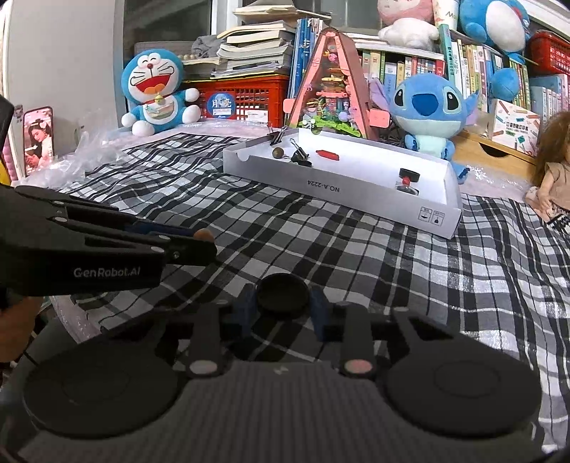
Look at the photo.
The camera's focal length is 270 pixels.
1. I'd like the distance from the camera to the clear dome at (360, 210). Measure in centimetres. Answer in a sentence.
There isn't a clear dome in this view.
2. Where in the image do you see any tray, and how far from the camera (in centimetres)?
(342, 185), 27.3 centimeters
